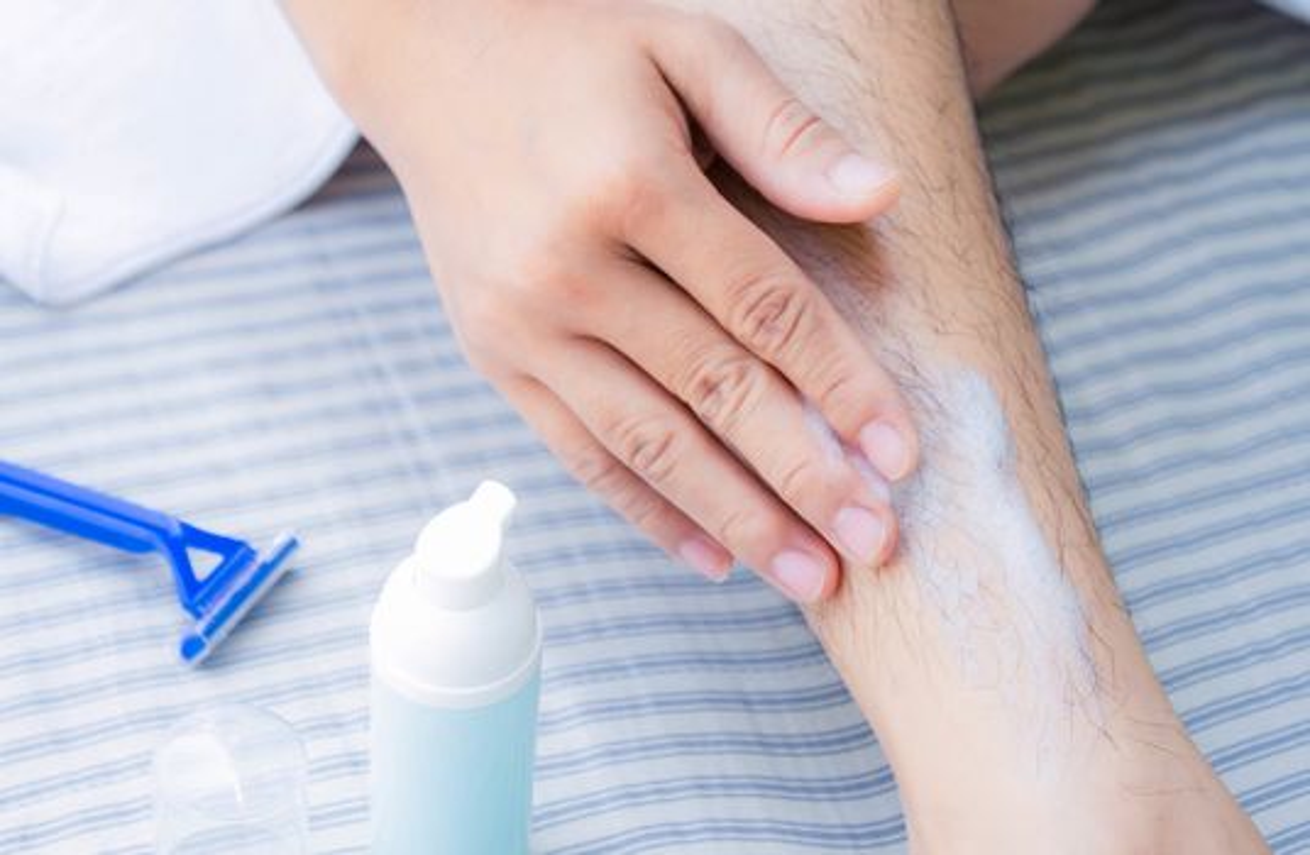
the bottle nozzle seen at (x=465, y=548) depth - 0.711 metres
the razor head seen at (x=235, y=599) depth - 0.827 metres
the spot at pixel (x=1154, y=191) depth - 0.981 metres
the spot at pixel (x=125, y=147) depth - 0.926 metres
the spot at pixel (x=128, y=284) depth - 0.910 metres
